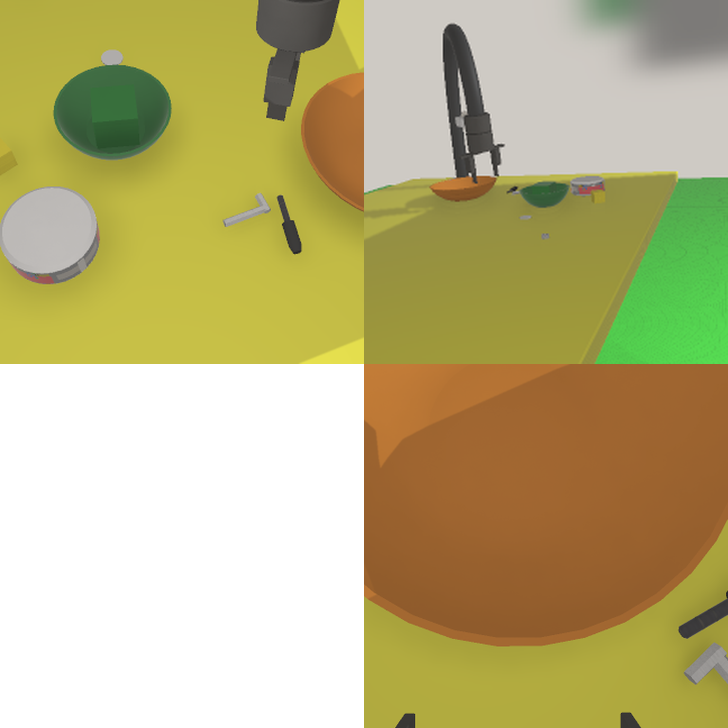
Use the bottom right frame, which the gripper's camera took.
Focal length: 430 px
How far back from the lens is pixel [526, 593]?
Somewhere near 17.3 cm.
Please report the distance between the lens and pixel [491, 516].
I'd say 19.1 cm.
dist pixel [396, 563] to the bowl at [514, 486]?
Around 6.3 cm, point to point.
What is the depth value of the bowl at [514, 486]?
Its depth is about 19.4 cm.
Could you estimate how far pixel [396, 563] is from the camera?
16.3 cm or so.
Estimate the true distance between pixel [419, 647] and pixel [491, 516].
About 6.6 cm apart.
